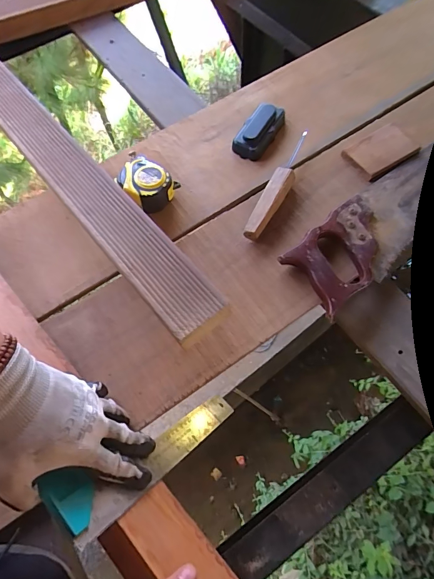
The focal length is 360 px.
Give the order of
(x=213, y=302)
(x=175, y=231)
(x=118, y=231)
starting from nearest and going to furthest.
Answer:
(x=213, y=302)
(x=118, y=231)
(x=175, y=231)

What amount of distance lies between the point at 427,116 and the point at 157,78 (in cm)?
48.1

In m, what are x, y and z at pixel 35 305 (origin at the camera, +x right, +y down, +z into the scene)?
(-0.244, 0.021, 0.480)

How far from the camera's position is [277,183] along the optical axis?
20.44 inches

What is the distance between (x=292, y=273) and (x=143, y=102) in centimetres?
43.4

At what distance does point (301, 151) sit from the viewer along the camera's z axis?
0.573 m

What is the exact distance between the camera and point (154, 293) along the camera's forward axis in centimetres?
38.7

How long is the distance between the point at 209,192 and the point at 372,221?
0.782 ft

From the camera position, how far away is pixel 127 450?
0.347 meters

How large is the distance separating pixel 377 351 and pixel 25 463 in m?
0.399

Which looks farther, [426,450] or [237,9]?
[426,450]

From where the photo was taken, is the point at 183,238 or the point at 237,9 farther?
the point at 237,9

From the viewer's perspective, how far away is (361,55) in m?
0.683

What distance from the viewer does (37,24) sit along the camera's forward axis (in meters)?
0.766

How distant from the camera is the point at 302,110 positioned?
63.0 cm

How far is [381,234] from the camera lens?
0.498m

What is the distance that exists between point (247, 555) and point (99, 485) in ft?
0.767

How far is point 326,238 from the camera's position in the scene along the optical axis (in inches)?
19.67

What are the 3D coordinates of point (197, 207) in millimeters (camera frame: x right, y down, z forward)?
(-28, -123, 532)

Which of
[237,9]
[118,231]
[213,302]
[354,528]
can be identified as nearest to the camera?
[213,302]

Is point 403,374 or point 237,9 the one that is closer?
point 403,374

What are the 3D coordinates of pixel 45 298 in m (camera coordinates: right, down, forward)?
(-0.232, 0.012, 0.484)

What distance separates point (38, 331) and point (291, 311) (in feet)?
1.014
